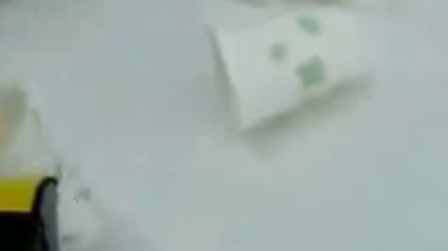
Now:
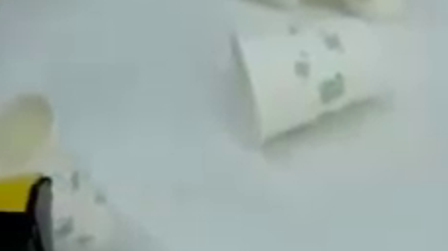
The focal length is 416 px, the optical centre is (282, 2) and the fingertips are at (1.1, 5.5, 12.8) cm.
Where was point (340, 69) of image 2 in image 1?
[320, 55]
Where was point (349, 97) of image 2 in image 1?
[330, 82]
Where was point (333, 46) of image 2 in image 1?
[313, 33]
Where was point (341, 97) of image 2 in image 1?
[322, 82]
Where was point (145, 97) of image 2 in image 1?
[132, 97]
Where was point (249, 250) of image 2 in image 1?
[235, 240]
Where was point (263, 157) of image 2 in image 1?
[247, 148]
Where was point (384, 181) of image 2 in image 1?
[370, 165]
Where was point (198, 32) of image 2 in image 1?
[183, 35]
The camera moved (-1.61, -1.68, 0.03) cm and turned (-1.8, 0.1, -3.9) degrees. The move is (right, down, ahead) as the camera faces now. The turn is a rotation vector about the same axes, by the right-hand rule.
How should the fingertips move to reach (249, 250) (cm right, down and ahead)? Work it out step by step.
In image 1: (235, 240)
Lens distortion: too large to triangulate
Depth ≈ 19.7 cm
Right of the camera ≈ -1.8 cm
Down from the camera ≈ 13.4 cm
From the fingertips = (right, down, depth) − fingertips = (-1.8, 13.4, 19.7) − (1.1, 5.5, 12.8) = (-2.9, 7.9, 6.9) cm
Between the fingers? no
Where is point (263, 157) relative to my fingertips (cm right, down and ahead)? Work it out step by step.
In image 1: (247, 148)
Lens distortion: small
With the camera's turn undone = (247, 148) rotated by (1.8, -0.1, 3.9) degrees = (237, 131)
Parallax in x = 237 − 263 = -26 px
Pixels from centre = 237 − 282 = -45 px
Depth = (focal length × move right − pixels from centre × move ahead) / parallax = (416 × (-1.61) − (-45) × 0.03) / (-26) = (-669.76 − (-1.35)) / (-26) = -668.41 / (-26) = 25.7 cm
Right of the camera ≈ -1.3 cm
Down from the camera ≈ 10.1 cm
From the fingertips = (right, down, depth) − fingertips = (-1.3, 10.1, 25.7) − (1.1, 5.5, 12.8) = (-2.4, 4.6, 12.9) cm
Between the fingers? no
